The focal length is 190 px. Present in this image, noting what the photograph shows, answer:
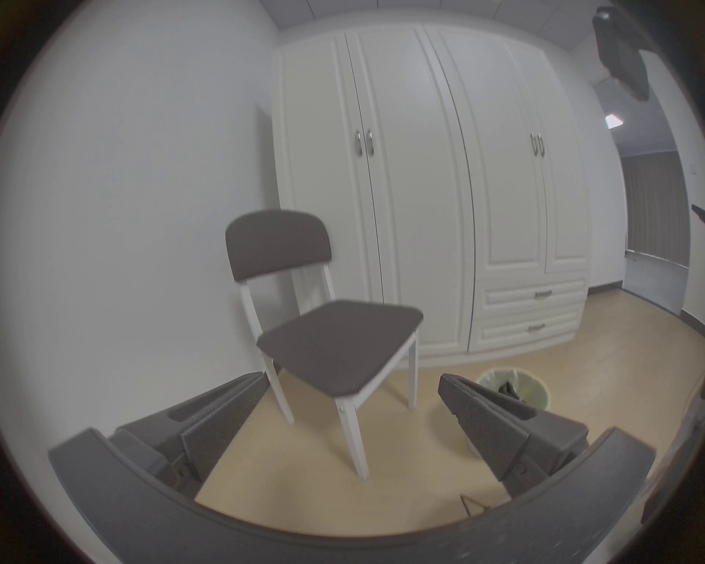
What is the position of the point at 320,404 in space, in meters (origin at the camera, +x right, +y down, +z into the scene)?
(-0.138, 0.532, 0.742)

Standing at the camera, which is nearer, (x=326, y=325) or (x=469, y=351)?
(x=326, y=325)

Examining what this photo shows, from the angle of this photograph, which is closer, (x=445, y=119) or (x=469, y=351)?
(x=445, y=119)

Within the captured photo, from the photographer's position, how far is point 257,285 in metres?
0.864

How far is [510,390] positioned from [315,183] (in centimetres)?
96.3

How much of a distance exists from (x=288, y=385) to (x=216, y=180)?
39.93 inches

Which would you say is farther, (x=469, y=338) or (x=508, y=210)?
(x=469, y=338)

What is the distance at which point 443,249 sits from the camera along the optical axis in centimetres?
71.3

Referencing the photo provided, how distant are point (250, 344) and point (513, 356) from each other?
1334 millimetres

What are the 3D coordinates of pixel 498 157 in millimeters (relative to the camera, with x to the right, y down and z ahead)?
(602, -517, 570)

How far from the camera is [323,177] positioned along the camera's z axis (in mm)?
707

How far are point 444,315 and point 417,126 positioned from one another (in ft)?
2.626

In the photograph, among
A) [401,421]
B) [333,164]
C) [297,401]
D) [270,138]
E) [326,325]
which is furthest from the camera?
[270,138]

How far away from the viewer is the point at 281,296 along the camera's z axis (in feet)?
3.361

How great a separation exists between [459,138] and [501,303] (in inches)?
28.81

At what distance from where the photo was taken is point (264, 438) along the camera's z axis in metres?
0.566

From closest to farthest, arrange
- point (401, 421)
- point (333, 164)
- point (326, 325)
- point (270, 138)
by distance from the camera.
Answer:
point (326, 325) → point (401, 421) → point (333, 164) → point (270, 138)

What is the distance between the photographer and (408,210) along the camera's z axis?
69.4 centimetres

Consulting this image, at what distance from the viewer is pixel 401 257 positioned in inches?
29.42

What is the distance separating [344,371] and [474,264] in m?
0.686

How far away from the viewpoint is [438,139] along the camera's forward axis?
0.598m

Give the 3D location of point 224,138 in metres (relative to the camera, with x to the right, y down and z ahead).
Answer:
(-0.590, -0.666, 0.643)

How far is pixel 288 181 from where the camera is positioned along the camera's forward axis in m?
0.730
